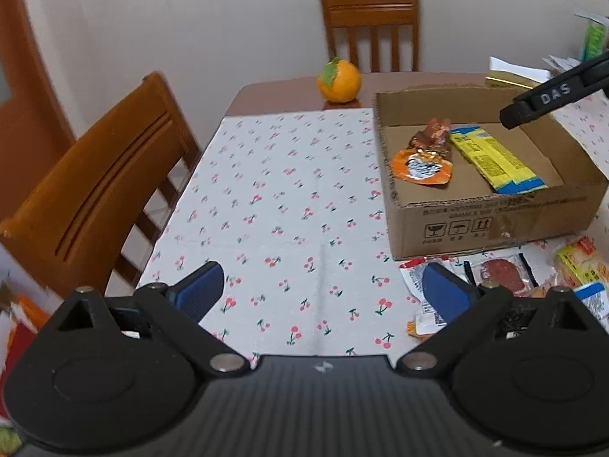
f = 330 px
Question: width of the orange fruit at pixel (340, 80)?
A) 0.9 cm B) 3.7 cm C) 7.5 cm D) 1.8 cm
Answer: C) 7.5 cm

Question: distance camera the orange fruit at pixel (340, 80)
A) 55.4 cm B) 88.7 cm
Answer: A) 55.4 cm

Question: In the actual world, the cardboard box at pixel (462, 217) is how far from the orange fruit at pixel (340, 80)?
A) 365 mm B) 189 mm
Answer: A) 365 mm

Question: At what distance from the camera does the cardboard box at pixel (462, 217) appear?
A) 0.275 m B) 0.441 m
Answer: A) 0.275 m

